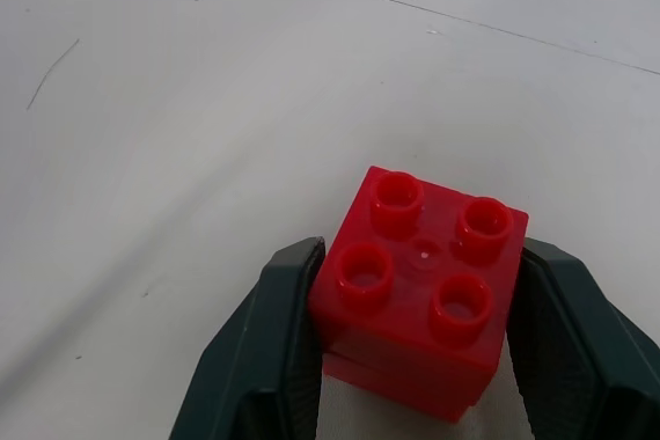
Does the red cube fit in 2.6 inches of space side to side? yes
